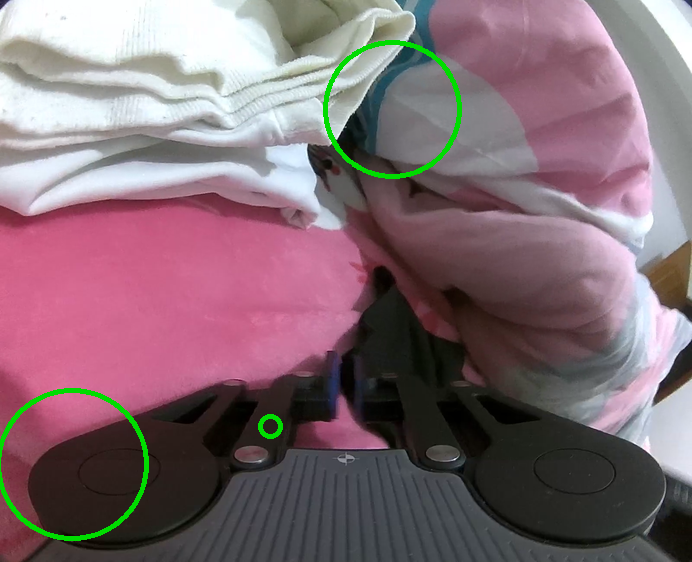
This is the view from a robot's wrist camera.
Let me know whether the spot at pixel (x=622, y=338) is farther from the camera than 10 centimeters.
yes

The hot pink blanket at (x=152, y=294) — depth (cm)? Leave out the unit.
10.0

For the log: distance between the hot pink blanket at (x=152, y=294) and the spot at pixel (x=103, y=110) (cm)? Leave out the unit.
6.6

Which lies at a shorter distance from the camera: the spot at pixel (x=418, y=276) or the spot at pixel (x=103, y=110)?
spot at pixel (x=103, y=110)

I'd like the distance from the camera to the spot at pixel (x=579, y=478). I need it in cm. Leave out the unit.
4.4

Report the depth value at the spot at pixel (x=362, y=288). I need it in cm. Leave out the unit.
24.0

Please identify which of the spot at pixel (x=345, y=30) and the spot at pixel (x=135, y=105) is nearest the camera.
spot at pixel (x=135, y=105)

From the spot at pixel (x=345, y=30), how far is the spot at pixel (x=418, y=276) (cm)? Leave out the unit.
25.3

